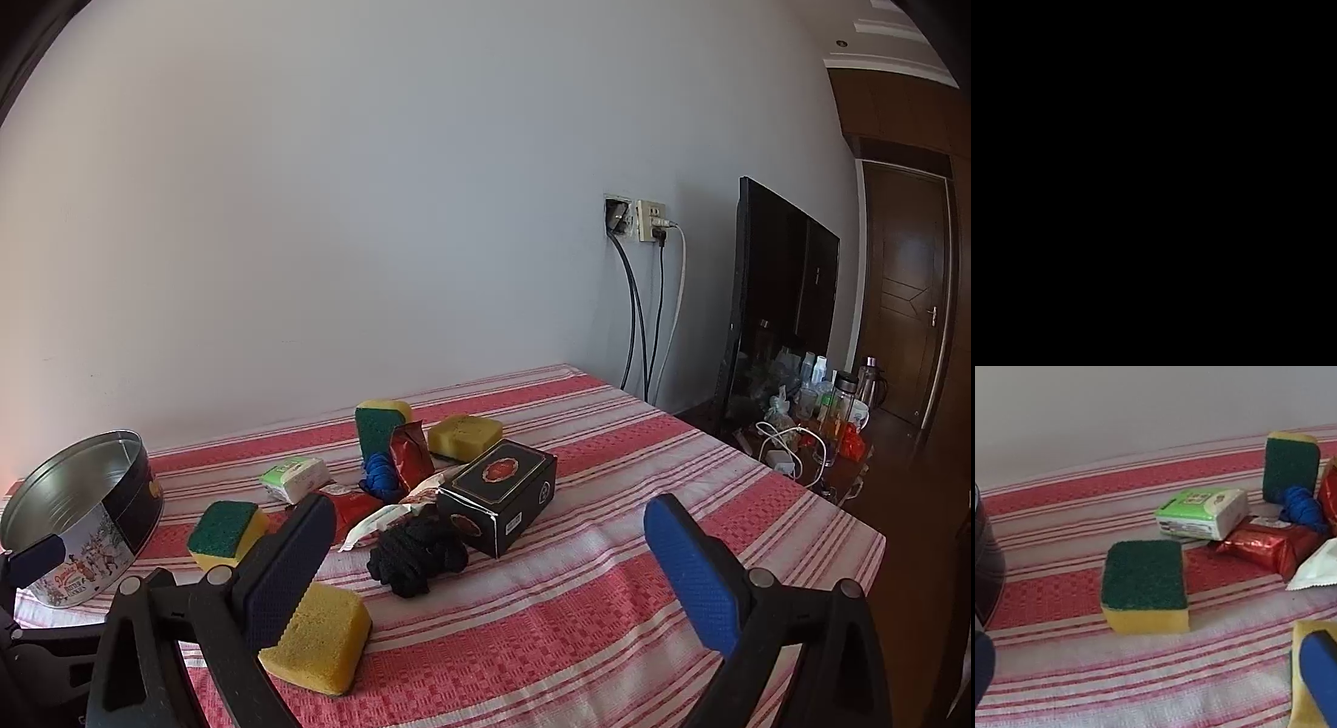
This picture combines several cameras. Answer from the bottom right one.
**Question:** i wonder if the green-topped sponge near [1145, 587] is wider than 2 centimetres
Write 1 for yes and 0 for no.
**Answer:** 1

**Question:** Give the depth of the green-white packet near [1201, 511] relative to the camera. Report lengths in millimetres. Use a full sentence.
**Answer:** Measured from the camera, the green-white packet near [1201, 511] is 292 millimetres away.

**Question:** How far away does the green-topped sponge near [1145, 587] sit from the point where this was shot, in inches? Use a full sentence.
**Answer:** The camera is separated from the green-topped sponge near [1145, 587] by 9.2 inches.

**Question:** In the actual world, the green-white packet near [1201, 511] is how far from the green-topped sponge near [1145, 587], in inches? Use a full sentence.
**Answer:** The real-world distance between the green-white packet near [1201, 511] and the green-topped sponge near [1145, 587] is approximately 3.5 inches.

